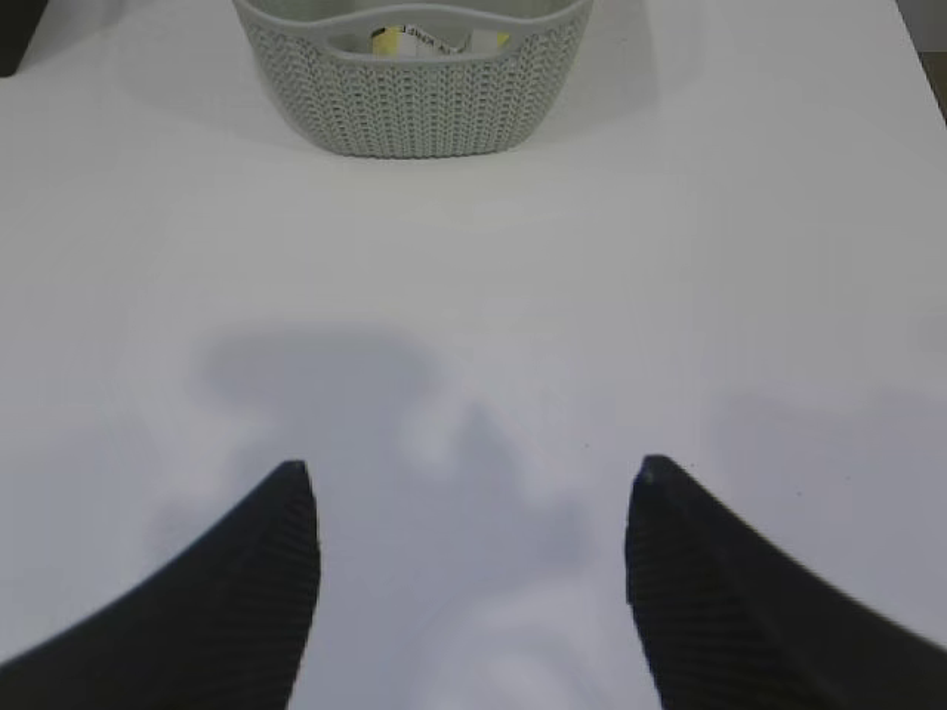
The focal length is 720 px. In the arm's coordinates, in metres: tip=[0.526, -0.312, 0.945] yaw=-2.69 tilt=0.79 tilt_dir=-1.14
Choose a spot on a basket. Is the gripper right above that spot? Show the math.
Basket: at (360, 102)
Where the gripper would land: (453, 551)
Offset right in the picture ~ -0.039 m
Offset up in the picture ~ 0.181 m
Picture right, in the arm's axes = (cos(yaw), sin(yaw)) = (cos(-2.69), sin(-2.69)) = (-0.900, -0.436)
Picture up, in the arm's axes = (-sin(yaw), cos(yaw)) = (0.436, -0.900)
Move = offset right * picture right + offset up * picture up = -0.039 * (-0.900, -0.436) + 0.181 * (0.436, -0.900) = (0.114, -0.146) m
New position = tip + move = (0.526, -0.312) + (0.114, -0.146) = (0.640, -0.458) m
Distance to move = sqrt(0.114**2 + (-0.146)**2) = 0.185 m
Lined up (within 0.02 m)? 0.185 >= 0.02, so no
